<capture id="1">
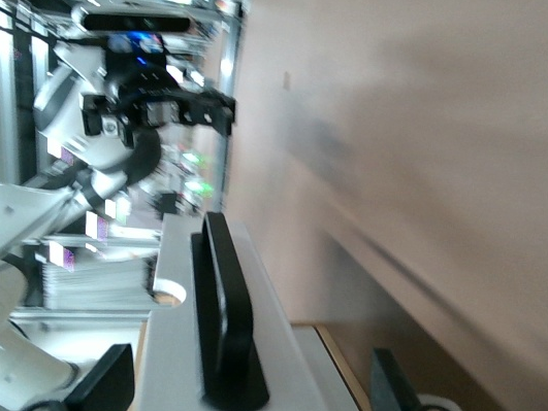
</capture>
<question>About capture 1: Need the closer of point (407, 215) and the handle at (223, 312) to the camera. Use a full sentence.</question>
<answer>Of point (407, 215) and the handle at (223, 312), the one in front from the camera's view is the handle at (223, 312).</answer>
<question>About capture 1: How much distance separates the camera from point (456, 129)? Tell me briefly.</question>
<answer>Looking through the camera, point (456, 129) is about 26.4 cm away.</answer>
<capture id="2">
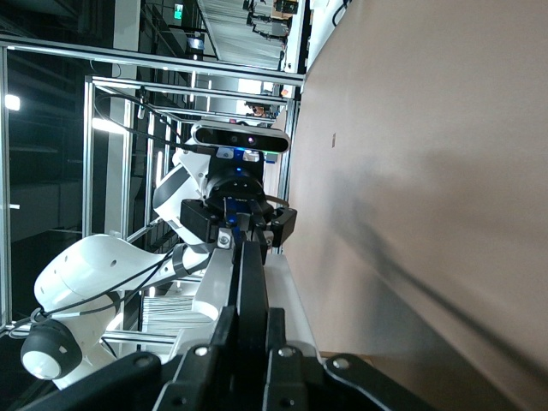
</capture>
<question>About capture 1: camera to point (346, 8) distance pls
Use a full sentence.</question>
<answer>Judging by eye, point (346, 8) is 46.3 cm from the camera.</answer>
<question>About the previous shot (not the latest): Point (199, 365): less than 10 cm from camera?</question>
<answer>no</answer>
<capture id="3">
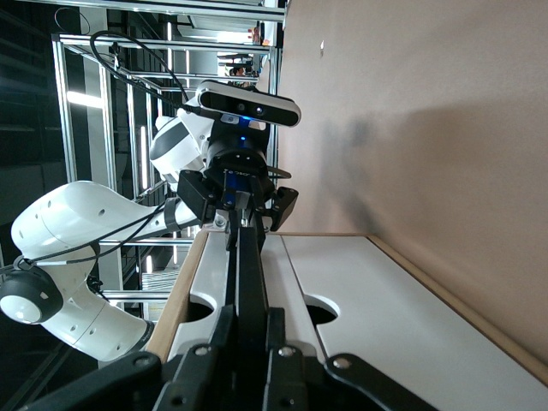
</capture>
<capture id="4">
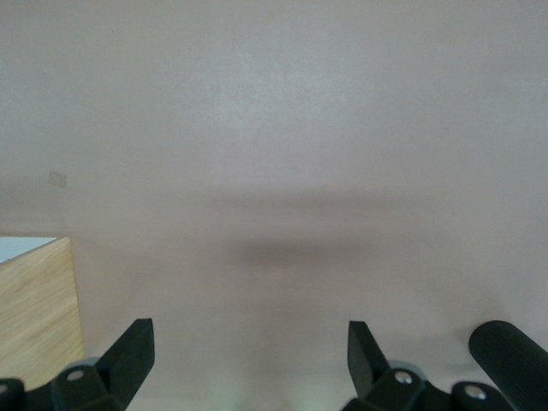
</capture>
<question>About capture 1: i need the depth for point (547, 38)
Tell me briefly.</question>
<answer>The distance between the lens and point (547, 38) is 20.0 cm.</answer>
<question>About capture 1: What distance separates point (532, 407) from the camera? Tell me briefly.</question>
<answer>Along the camera's viewing axis, point (532, 407) is 19.2 cm out.</answer>
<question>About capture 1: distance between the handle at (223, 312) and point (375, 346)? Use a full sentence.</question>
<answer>distance from the handle at (223, 312) to point (375, 346) is roughly 21.5 cm</answer>
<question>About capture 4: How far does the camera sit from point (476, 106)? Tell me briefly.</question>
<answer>Point (476, 106) sits 52.2 cm from the camera.</answer>
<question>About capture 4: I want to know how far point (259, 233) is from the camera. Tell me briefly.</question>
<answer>From the lens, point (259, 233) is about 57.6 cm away.</answer>
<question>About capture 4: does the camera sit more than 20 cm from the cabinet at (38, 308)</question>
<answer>yes</answer>
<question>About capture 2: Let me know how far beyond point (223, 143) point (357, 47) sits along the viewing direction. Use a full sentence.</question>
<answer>Measured from the camera, point (357, 47) sits behind point (223, 143) by 23.8 cm.</answer>
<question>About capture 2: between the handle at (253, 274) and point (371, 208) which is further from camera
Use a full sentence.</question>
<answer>Between the handle at (253, 274) and point (371, 208), the more distant from the lens is point (371, 208).</answer>
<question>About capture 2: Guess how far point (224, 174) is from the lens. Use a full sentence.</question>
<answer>Judging by eye, point (224, 174) is 35.3 cm from the camera.</answer>
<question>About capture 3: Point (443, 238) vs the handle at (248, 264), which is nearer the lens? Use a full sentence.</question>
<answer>When point (443, 238) and the handle at (248, 264) are compared by distance to the camera, the closer is the handle at (248, 264).</answer>
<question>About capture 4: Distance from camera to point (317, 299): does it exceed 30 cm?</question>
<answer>yes</answer>
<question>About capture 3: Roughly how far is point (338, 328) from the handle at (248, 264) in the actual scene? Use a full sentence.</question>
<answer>The real-world distance between point (338, 328) and the handle at (248, 264) is approximately 6.4 cm.</answer>
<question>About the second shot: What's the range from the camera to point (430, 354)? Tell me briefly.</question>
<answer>Point (430, 354) is at a depth of 27.4 cm.</answer>
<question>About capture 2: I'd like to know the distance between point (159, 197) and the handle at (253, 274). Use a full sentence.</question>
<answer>The direct distance between point (159, 197) and the handle at (253, 274) works out to 35.8 cm.</answer>
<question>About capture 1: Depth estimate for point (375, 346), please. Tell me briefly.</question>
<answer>Measured from the camera, point (375, 346) is 34.7 cm away.</answer>
